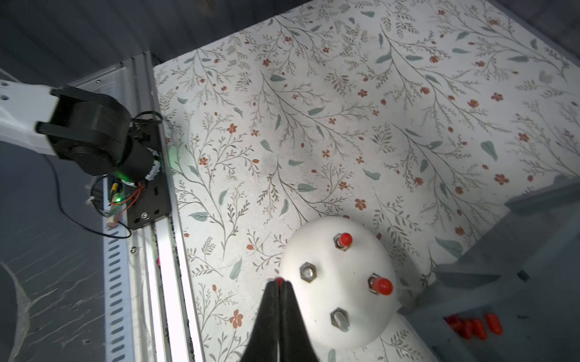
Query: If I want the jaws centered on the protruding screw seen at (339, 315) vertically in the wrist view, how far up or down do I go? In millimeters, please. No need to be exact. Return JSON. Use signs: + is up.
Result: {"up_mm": -74}
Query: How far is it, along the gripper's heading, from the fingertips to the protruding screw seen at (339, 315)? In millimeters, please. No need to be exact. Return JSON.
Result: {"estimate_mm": 35}
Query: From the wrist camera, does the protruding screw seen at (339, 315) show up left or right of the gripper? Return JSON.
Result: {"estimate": "right"}
